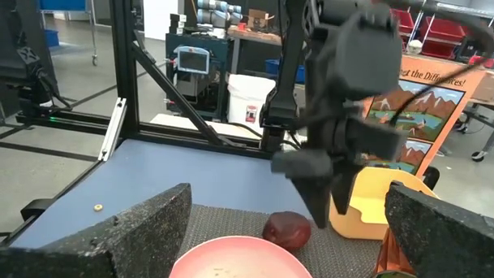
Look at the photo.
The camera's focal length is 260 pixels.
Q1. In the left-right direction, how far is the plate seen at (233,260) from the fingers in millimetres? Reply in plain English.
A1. Best guess: 50 mm to the left.

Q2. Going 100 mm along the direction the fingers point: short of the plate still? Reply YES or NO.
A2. YES

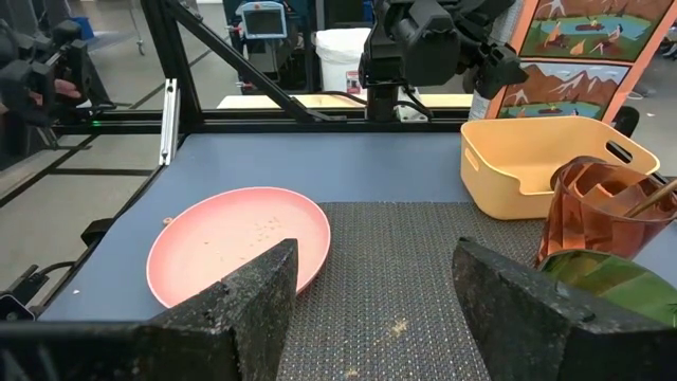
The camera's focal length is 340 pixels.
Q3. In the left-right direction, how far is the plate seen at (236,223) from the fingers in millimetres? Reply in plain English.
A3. Best guess: 138 mm to the left.

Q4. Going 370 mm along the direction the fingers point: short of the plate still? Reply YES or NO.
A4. NO

